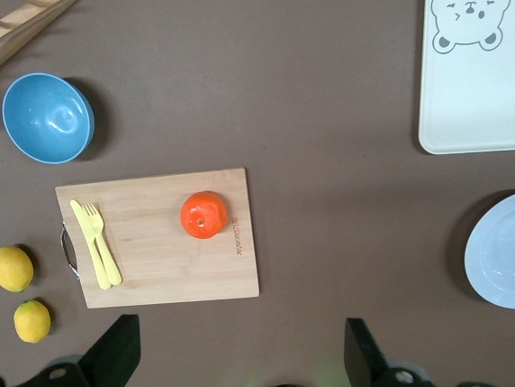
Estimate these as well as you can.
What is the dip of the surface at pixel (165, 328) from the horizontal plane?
0 deg
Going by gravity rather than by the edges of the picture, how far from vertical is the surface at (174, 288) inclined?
89 deg
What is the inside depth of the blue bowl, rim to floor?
38 mm
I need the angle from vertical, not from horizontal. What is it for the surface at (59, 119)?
86 deg
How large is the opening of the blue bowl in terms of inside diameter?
123 mm
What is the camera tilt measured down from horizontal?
76 deg
